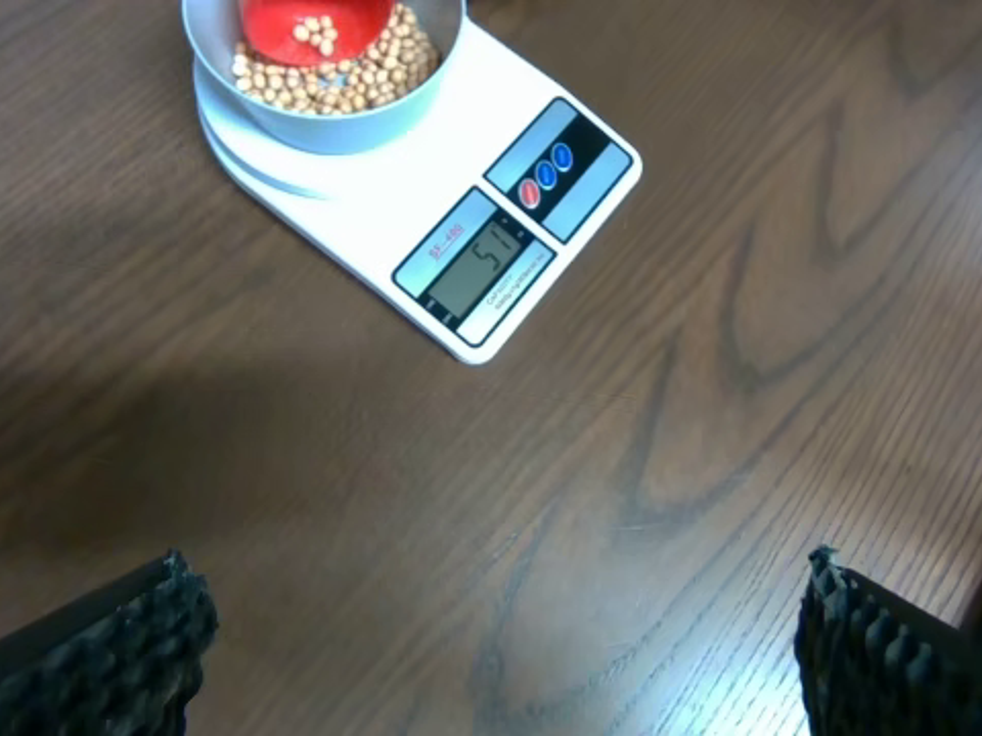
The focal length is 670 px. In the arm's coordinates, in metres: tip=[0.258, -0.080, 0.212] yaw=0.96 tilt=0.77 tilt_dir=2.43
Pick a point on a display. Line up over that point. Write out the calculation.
Display: at (467, 279)
Where the gripper would land: (461, 588)
Offset right in the picture ≈ -0.001 m
Offset up in the picture ≈ 0.146 m
Picture right, in the arm's axes = (cos(yaw), sin(yaw)) = (cos(0.96), sin(0.96)) = (0.574, 0.819)
Picture up, in the arm's axes = (-sin(yaw), cos(yaw)) = (-0.819, 0.574)
Move = offset right · picture right + offset up · picture up = -0.001 · (0.574, 0.819) + 0.146 · (-0.819, 0.574) = (-0.120, 0.083) m
Target = tip + move = (0.258, -0.080) + (-0.120, 0.083) = (0.138, 0.003) m
Distance to move = √((-0.120)² + 0.083²) = 0.146 m
Lined up before the move (within 0.02 m)? 0.146 ≥ 0.02, so no
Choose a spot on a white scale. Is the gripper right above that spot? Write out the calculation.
White scale: at (457, 213)
Where the gripper would land: (461, 588)
Offset right in the picture ≈ -0.007 m
Offset up in the picture ≈ 0.179 m
Picture right, in the arm's axes = (cos(yaw), sin(yaw)) = (cos(0.96), sin(0.96)) = (0.574, 0.819)
Picture up, in the arm's axes = (-sin(yaw), cos(yaw)) = (-0.819, 0.574)
Move = offset right · picture right + offset up · picture up = -0.007 · (0.574, 0.819) + 0.179 · (-0.819, 0.574) = (-0.151, 0.097) m
Target = tip + move = (0.258, -0.080) + (-0.151, 0.097) = (0.107, 0.017) m
Distance to move = √((-0.151)² + 0.097²) = 0.179 m
Lined up (within 0.02 m)? 0.179 ≥ 0.02, so no
